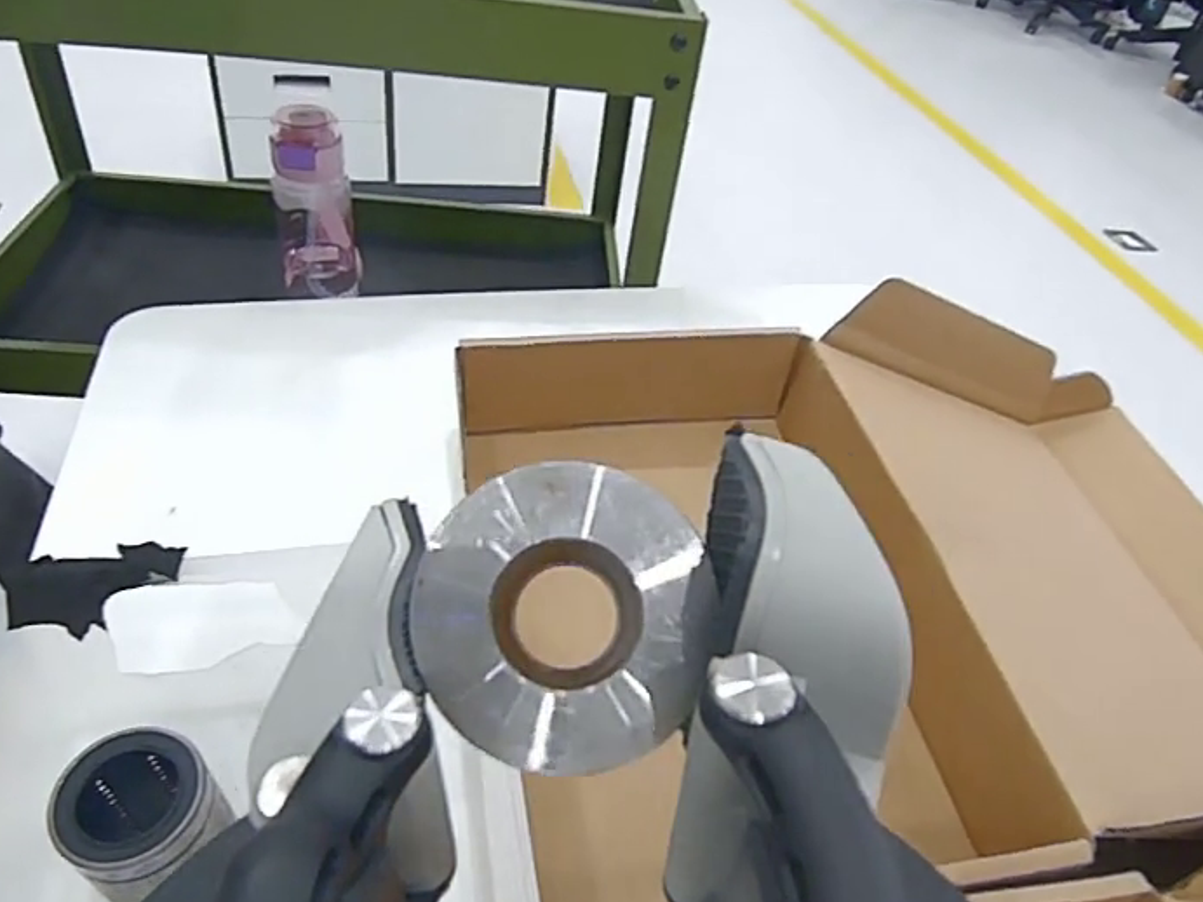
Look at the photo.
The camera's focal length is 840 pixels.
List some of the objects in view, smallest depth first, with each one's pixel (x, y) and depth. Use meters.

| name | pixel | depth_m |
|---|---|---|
| pink water bottle | [310, 187] | 0.789 |
| white cabinet | [448, 131] | 1.924 |

